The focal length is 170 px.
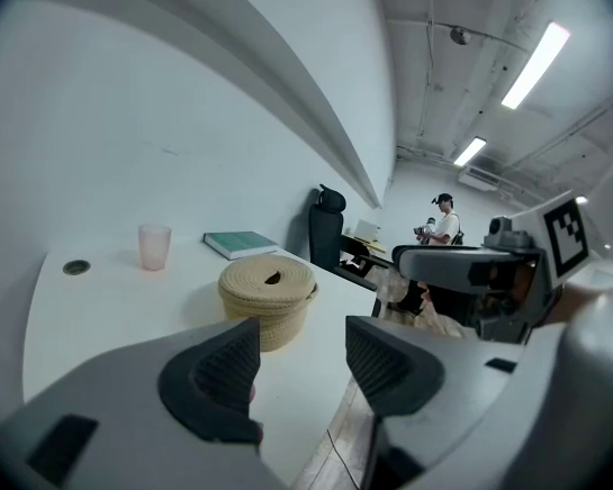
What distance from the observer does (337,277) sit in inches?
26.93

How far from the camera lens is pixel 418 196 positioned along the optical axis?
4.164 meters

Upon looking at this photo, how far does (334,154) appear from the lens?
1.263 m

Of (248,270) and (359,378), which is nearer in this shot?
(359,378)

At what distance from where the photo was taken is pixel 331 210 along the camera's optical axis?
124.4 centimetres

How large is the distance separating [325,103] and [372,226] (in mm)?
1827

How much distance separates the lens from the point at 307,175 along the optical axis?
41.35 inches

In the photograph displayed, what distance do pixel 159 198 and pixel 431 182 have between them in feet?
18.369

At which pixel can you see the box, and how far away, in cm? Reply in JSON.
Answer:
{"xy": [269, 297], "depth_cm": 23.9}

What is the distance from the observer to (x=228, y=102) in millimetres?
433

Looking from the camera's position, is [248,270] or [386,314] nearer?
[248,270]

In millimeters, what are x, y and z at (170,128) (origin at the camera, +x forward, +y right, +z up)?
(331, -381, 319)

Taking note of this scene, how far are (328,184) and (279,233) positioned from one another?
0.674 metres

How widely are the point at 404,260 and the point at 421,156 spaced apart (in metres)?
5.376

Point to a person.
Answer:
(447, 226)

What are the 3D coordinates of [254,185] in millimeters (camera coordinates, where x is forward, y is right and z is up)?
(706, -230, 262)

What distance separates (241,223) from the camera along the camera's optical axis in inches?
28.55

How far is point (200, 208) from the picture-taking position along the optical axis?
0.530 meters

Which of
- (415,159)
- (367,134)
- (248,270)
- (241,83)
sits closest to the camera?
(248,270)
